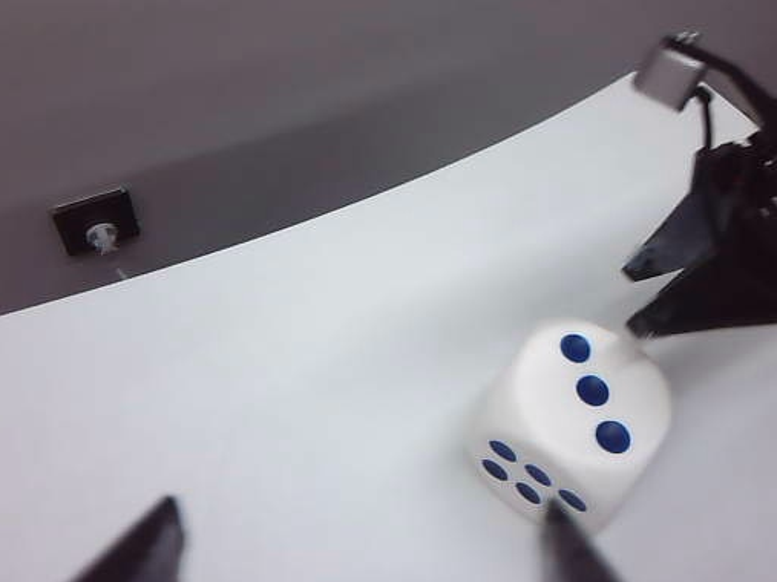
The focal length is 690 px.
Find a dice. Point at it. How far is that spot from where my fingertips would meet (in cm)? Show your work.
Where the fingertips would meet: pixel (358, 524), depth ~ 9.5 cm
Dice: pixel (575, 418), depth ~ 32.7 cm
Forward = object depth - fingertip depth = 32.7 - 9.5 = 23.2 cm
Right of the fingertips ~ 7.9 cm
Down from the fingertips ~ 4.4 cm
Total distance = sqrt(forward**2 + right**2 + down**2) = sqrt(23.2**2 + 7.9**2 + 4.4**2) = 24.9 cm
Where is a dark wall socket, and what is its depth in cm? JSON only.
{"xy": [97, 225], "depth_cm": 83.5}
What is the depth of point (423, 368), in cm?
42.9
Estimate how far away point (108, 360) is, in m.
0.404
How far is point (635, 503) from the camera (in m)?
0.390
